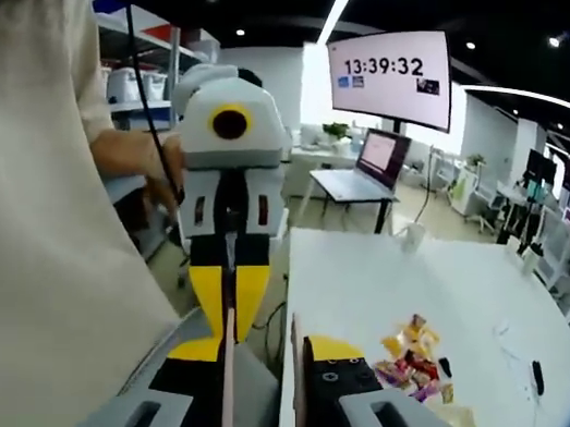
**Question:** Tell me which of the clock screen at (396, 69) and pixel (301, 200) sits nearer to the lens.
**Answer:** The clock screen at (396, 69).

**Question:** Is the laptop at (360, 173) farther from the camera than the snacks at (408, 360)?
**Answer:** Yes.

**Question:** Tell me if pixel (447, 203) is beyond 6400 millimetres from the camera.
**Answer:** No.

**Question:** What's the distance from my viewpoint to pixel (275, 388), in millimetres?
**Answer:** 298 millimetres.

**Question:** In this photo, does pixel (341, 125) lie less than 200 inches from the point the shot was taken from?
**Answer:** Yes.

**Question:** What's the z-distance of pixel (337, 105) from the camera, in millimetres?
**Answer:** 986 millimetres.

